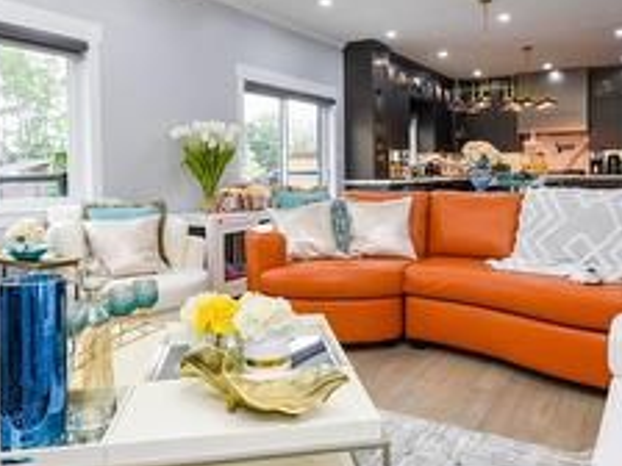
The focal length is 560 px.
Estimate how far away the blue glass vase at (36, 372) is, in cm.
120.1
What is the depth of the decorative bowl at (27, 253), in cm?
284.3
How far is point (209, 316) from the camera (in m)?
1.581
